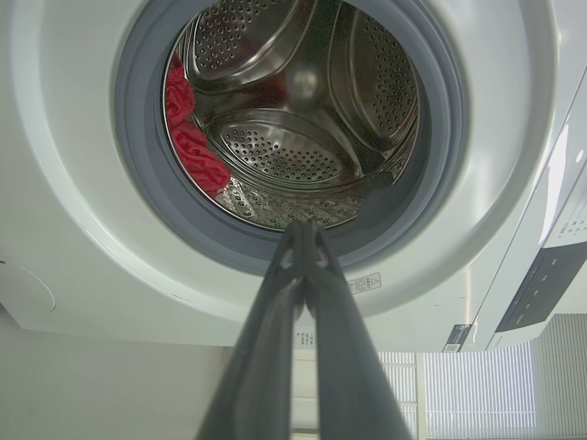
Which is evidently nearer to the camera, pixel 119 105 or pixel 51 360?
pixel 119 105

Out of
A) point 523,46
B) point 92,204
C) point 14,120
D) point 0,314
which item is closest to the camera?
point 523,46

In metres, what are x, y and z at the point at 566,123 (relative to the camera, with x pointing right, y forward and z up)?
(0.244, 0.249, 0.087)

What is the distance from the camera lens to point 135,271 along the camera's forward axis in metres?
0.402

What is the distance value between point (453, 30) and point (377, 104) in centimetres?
40.0

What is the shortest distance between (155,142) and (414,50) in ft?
0.937

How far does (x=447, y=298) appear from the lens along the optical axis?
37.9 cm

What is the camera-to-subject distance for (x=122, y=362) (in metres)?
0.815

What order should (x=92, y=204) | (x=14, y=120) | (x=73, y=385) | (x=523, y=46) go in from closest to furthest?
(x=523, y=46) < (x=14, y=120) < (x=92, y=204) < (x=73, y=385)

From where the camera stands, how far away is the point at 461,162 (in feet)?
0.970

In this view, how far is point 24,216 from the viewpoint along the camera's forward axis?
0.365 metres

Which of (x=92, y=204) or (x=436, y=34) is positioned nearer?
(x=436, y=34)

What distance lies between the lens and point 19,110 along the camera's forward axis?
0.291 m

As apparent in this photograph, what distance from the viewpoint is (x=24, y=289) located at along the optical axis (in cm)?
44.7

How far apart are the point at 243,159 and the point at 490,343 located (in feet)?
2.031

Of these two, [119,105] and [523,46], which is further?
[119,105]

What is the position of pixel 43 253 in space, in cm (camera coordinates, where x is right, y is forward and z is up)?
(-32.2, 39.8, -4.4)

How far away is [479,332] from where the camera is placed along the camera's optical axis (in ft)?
1.367

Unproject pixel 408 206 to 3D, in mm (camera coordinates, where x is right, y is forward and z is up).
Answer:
(127, 330, 14)

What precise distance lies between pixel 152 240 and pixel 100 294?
0.124 metres

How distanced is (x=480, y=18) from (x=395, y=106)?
0.395 meters

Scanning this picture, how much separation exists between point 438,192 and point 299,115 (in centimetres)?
44.0

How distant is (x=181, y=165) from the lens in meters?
0.424
